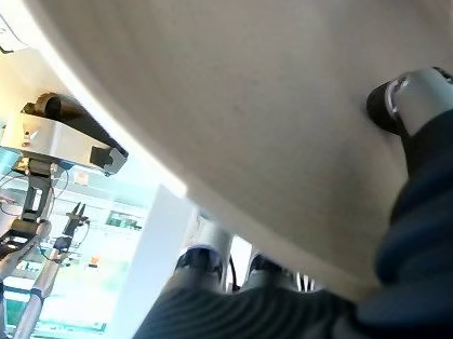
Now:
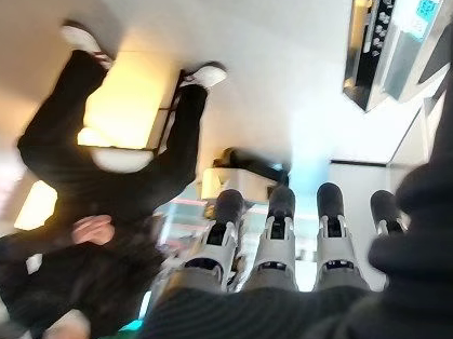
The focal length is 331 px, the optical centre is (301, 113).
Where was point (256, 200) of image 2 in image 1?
[78, 161]
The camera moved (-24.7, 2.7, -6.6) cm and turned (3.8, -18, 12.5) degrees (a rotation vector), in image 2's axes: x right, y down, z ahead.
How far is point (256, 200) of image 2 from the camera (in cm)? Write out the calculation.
In image 1: (78, 161)
Lens distortion: small
Without the rotation = (78, 161) rotated by (-3.8, 18, -12.5) degrees = (219, 207)
Parallax in x = 219 - 256 = -37 px
Pixels from centre = 219 - 301 = -82 px
Depth = (focal length * move right - pixels from centre * move ahead) / parallax = (331 * (-24.7) - (-82) * (-6.6)) / (-37) = (-8175.7 - 541.2) / (-37) = -8716.9 / (-37) = 235.6 cm
